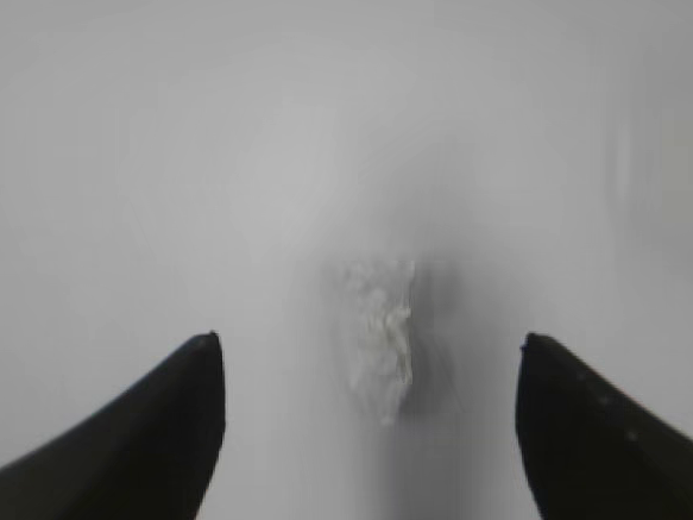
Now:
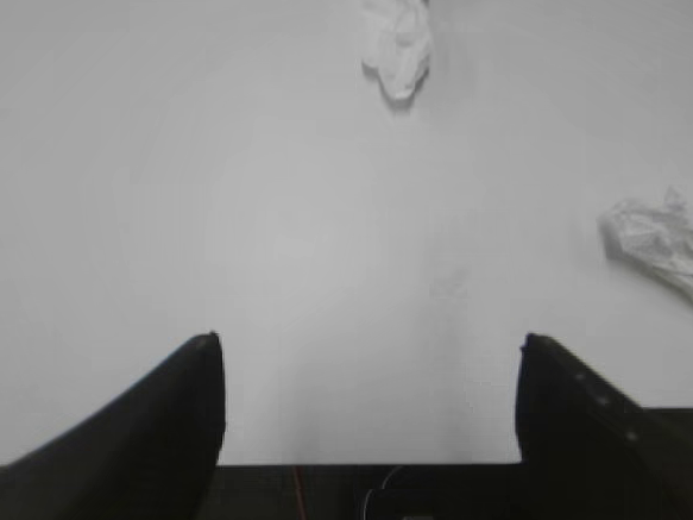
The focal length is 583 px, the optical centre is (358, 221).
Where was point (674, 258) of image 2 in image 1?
out of view
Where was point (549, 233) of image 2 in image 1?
out of view
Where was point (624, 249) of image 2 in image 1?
out of view
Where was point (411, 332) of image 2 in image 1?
out of view
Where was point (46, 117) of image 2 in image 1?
hidden
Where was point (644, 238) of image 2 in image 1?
out of view
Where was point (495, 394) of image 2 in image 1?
out of view
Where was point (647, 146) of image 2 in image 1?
hidden
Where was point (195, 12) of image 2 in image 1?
hidden
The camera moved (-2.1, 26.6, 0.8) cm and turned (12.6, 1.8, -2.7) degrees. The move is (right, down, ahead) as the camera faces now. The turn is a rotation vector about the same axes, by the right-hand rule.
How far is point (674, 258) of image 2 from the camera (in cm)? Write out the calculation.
Match in image 1: out of view, so can't triangulate
Estimated depth ≈ 28.5 cm
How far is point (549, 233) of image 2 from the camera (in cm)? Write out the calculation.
Match in image 1: out of view, so can't triangulate
Estimated depth ≈ 30.1 cm
